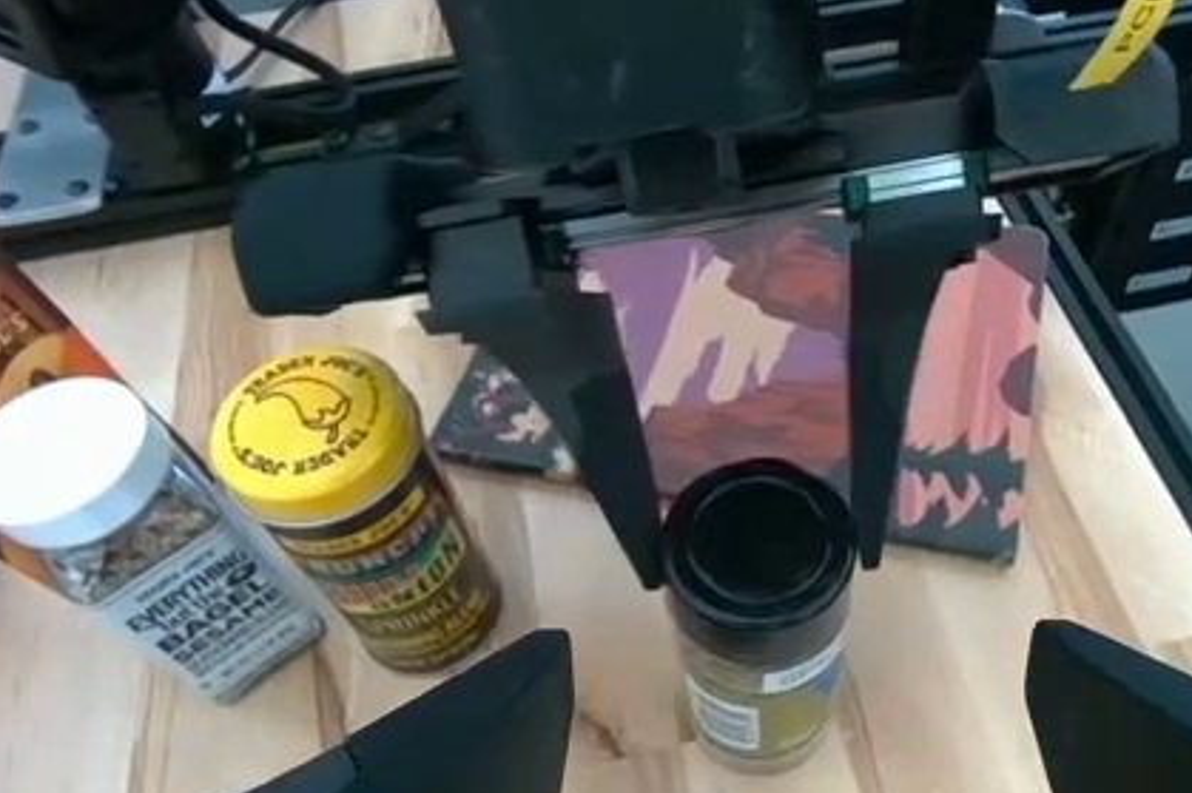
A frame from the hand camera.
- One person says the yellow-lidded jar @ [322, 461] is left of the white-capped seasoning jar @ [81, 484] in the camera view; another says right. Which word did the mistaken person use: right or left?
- Left.
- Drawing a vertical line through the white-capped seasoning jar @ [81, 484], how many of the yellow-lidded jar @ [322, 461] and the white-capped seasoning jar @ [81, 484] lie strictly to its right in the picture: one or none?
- One.
